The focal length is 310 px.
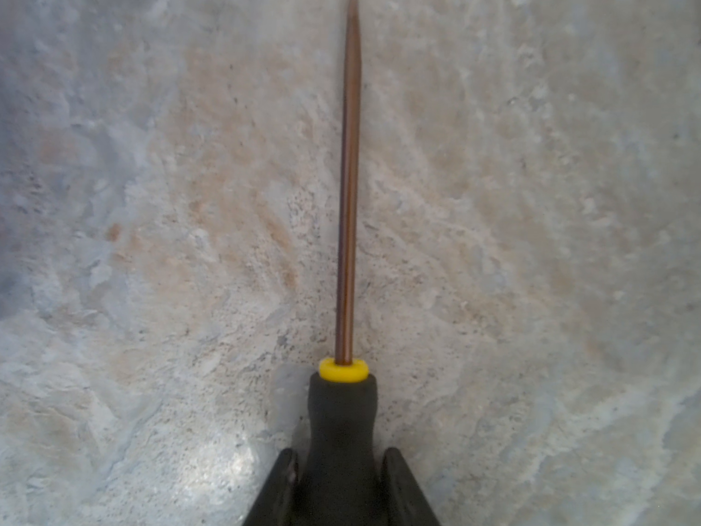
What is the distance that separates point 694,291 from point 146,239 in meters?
0.161

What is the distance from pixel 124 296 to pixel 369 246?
0.247 feet

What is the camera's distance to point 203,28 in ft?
0.295

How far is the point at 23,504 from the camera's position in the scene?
0.093m

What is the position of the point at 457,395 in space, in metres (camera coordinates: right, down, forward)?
(0.032, 0.037, 0.093)

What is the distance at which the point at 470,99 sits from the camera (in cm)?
9.0

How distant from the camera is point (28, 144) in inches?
3.56

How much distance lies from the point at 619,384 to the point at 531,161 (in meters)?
0.067

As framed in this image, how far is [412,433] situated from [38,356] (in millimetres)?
118

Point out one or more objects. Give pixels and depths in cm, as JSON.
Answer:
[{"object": "screwdriver", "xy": [345, 229], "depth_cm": 9.0}]

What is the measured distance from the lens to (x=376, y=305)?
0.092 metres

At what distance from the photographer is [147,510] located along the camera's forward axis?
94 millimetres

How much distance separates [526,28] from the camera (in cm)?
9.0

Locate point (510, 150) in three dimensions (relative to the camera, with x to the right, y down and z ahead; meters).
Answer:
(0.045, -0.029, 0.091)

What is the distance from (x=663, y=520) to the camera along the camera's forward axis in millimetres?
94
